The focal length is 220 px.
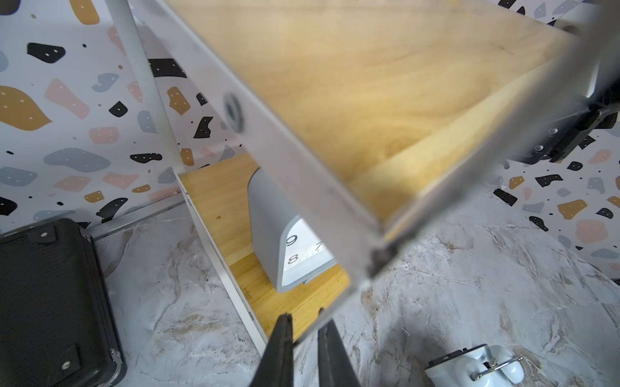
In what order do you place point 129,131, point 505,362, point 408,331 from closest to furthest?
point 505,362 < point 129,131 < point 408,331

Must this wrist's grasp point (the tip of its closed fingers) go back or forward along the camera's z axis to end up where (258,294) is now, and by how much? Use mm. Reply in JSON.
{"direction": "forward", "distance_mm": 85}

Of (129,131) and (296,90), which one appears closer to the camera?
(296,90)

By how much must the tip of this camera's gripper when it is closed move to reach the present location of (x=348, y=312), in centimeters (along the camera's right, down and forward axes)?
(6.6, 11.4, 24.7)

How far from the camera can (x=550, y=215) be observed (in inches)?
22.65

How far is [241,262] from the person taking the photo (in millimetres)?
193

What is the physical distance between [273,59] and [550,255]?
0.733m

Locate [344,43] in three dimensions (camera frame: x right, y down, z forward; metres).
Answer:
(0.013, -0.051, 0.075)

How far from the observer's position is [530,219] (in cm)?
60.9

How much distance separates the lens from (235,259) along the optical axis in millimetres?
193

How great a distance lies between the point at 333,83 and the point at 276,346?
7.9 centimetres

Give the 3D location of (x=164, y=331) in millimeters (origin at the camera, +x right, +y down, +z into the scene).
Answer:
(-187, 160, 286)

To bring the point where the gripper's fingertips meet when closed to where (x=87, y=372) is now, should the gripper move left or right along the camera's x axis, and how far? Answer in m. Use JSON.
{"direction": "left", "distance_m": 0.211}

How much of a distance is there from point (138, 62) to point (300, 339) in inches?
8.98

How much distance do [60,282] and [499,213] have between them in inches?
32.31

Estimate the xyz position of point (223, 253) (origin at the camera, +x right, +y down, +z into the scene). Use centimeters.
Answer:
(-7.4, 4.4, 19.5)

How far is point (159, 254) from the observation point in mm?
339

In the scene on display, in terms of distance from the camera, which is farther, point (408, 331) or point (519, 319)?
point (519, 319)

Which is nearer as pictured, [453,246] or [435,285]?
[435,285]

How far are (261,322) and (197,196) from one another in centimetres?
13.3

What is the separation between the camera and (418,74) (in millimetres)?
74

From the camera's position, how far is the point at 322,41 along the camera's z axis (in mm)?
72

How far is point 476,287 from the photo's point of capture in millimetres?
412

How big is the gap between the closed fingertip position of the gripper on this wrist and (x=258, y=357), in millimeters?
249

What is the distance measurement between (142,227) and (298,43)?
1.329 ft

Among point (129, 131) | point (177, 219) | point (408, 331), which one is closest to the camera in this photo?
point (129, 131)

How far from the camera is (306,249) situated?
0.466 ft
